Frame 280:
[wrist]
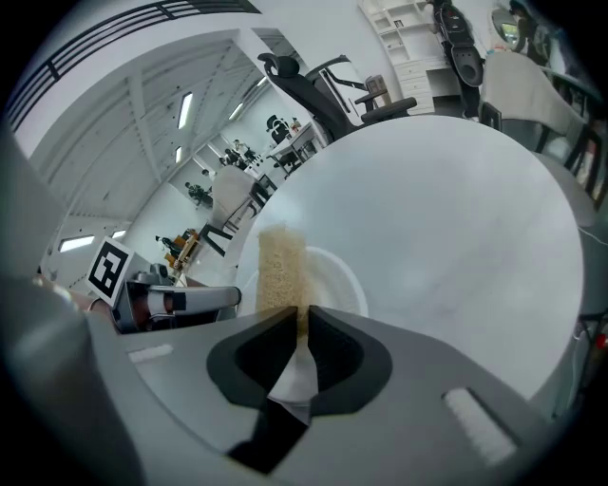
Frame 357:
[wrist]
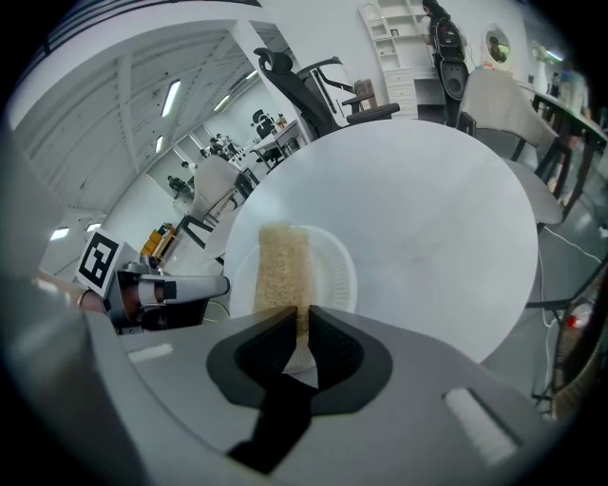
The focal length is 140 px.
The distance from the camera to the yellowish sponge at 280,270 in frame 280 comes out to 117 millimetres.
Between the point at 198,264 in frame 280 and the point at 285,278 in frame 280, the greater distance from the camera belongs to the point at 198,264 in frame 280.
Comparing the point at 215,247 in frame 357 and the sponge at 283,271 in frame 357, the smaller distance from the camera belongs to the sponge at 283,271 in frame 357.
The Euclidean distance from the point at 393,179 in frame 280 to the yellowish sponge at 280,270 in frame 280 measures 177 millimetres.
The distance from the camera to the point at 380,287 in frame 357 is 108 millimetres.
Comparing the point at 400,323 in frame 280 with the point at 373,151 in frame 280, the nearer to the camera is the point at 400,323 in frame 280.
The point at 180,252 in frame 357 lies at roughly 3315 millimetres from the camera.
